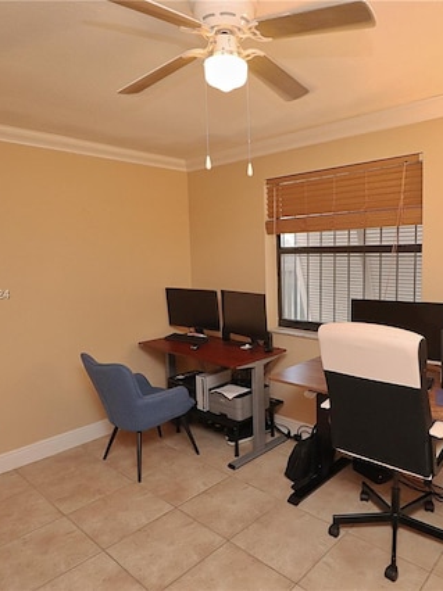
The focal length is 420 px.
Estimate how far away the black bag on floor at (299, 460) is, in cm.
277.5
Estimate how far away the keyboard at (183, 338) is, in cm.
383.8
